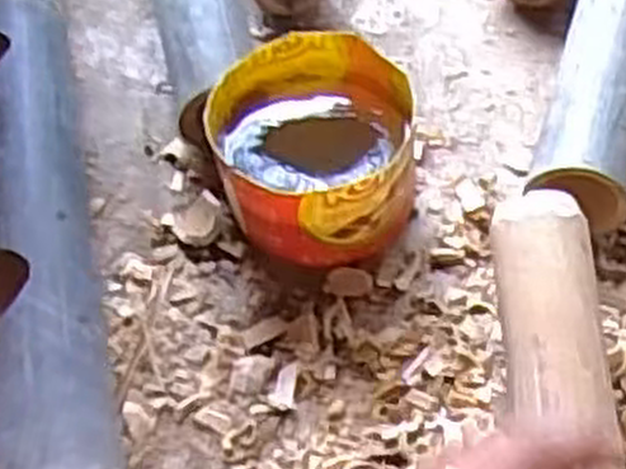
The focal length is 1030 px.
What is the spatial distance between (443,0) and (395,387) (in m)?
0.37

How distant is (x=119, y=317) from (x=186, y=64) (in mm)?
195

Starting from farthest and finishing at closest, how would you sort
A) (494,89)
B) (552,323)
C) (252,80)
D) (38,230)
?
(494,89) → (252,80) → (38,230) → (552,323)

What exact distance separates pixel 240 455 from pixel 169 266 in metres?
0.15

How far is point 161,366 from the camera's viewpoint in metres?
0.71

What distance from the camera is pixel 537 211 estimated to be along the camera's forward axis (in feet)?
2.05

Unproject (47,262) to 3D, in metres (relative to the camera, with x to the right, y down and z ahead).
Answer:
(-0.170, 0.018, 0.668)

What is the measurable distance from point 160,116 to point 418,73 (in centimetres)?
21.4

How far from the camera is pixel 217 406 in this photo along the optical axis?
27.35 inches

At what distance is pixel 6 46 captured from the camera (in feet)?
2.50

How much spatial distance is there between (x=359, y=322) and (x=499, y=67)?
0.881 feet

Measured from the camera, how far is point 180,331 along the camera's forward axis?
72.3cm

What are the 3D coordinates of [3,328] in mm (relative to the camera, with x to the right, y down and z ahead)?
(-193, 59, 652)

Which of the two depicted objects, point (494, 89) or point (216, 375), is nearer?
point (216, 375)

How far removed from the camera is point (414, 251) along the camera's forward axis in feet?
2.48

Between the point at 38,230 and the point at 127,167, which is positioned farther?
the point at 127,167

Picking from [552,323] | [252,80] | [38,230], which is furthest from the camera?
[252,80]

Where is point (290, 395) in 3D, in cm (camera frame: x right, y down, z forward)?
(-1.5, 10.9, 69.4)

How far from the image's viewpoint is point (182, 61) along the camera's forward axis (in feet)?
2.56

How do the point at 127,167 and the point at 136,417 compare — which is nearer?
the point at 136,417

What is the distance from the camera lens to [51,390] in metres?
0.61

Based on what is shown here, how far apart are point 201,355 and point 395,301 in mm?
142

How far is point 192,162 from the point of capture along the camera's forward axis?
79.0cm
